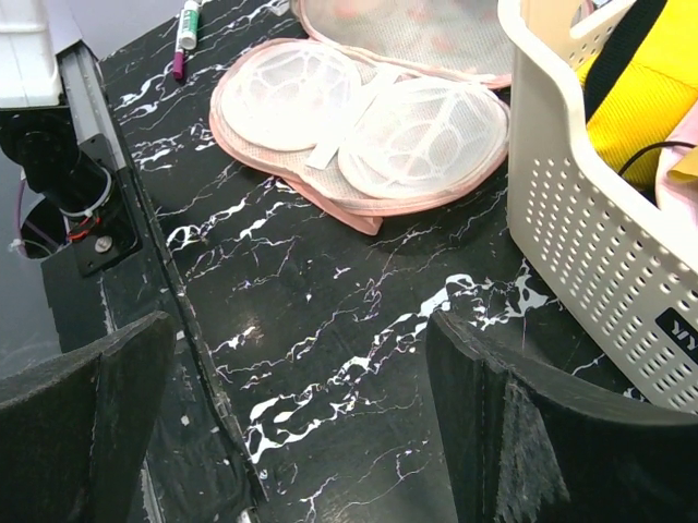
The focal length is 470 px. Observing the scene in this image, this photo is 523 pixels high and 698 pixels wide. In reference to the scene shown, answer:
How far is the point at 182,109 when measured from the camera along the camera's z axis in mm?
557

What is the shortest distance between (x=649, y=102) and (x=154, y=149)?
1.555 feet

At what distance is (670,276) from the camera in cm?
21.3

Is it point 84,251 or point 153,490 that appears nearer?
point 153,490

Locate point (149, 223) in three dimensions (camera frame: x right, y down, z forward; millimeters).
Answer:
(-210, -40, 486)

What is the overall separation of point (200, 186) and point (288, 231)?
124 mm

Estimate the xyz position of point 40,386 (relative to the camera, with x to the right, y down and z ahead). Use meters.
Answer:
(-0.054, 0.022, 0.079)

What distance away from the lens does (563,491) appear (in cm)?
7.0

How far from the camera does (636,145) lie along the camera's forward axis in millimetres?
315

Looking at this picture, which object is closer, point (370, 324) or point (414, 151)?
point (370, 324)

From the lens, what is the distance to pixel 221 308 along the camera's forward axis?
41.2cm

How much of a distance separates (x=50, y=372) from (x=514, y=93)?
251 mm

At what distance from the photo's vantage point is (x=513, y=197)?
0.33 m

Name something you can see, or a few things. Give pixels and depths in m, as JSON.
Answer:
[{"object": "basket", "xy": [626, 230], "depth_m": 0.224}, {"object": "marker", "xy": [179, 63], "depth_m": 0.591}]

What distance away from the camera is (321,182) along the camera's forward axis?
0.43 metres

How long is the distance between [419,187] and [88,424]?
13.35 inches

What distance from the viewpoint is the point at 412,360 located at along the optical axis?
35.5 centimetres

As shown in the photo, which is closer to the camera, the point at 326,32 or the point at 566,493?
the point at 566,493
